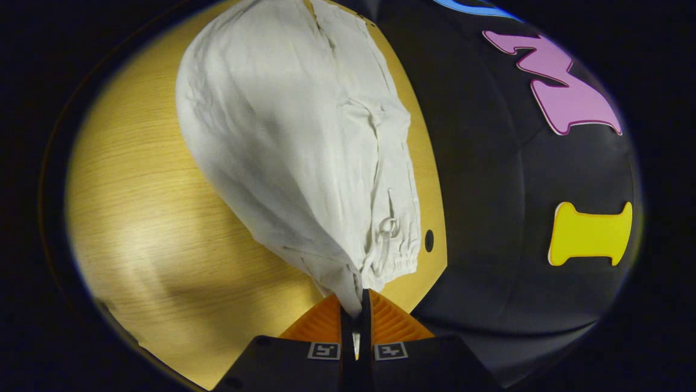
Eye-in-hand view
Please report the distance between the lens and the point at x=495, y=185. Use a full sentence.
The camera is separated from the point at x=495, y=185 by 37.1 cm.
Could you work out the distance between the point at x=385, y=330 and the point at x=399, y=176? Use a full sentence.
The real-world distance between the point at x=385, y=330 and the point at x=399, y=176 is approximately 27.5 cm.
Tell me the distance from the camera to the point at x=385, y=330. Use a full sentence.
The point at x=385, y=330 is at a depth of 7.4 cm.
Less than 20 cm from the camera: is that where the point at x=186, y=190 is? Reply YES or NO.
YES
